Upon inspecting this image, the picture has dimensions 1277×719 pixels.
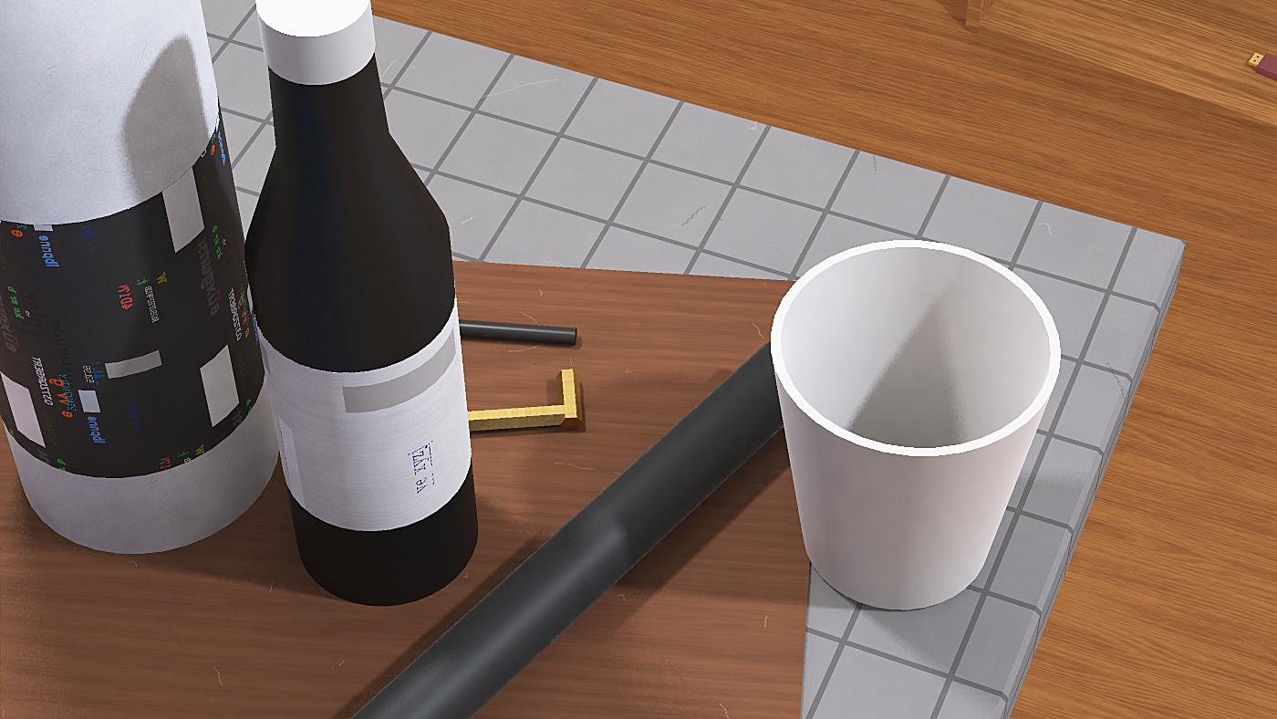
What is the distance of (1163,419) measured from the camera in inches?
78.79

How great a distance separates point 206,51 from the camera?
74.5 centimetres

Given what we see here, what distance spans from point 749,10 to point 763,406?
1.50 m

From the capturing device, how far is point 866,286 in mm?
815

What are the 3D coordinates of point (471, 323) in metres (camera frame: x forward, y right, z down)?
(0.907, -0.059, -0.013)

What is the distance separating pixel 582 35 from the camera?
90.78 inches

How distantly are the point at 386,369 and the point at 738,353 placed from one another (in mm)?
189

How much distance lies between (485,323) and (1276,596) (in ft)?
3.70

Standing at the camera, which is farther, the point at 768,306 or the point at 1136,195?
the point at 1136,195

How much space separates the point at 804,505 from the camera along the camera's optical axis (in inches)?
32.05

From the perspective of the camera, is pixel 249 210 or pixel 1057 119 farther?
pixel 1057 119

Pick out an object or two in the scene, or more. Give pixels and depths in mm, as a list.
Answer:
- hex key (535, 415): 878 mm

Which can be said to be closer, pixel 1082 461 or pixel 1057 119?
pixel 1082 461

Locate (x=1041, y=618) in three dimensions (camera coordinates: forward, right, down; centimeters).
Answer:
(83.9, 13.1, 8.4)

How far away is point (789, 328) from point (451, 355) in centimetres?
10.5

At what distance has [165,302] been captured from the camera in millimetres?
771

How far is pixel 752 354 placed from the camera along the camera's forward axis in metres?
0.90

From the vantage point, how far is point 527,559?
32.29 inches
